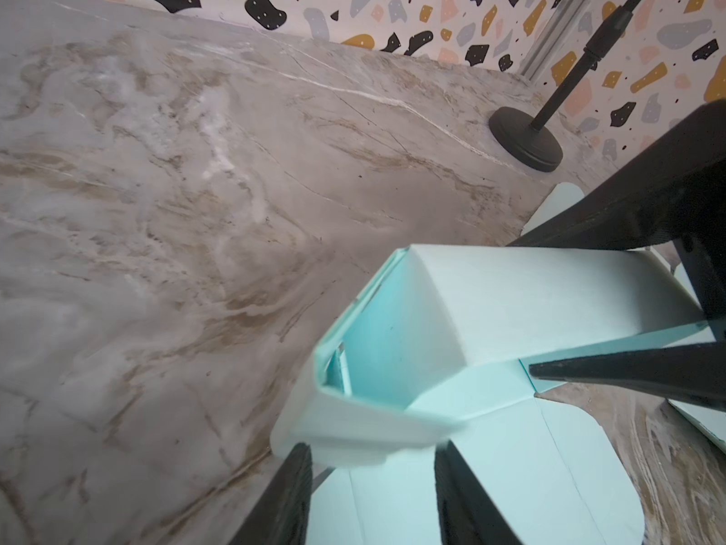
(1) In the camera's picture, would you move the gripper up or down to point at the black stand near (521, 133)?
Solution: Up
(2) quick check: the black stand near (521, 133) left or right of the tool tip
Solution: Right
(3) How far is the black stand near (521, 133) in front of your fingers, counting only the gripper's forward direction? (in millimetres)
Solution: Roughly 391 millimetres
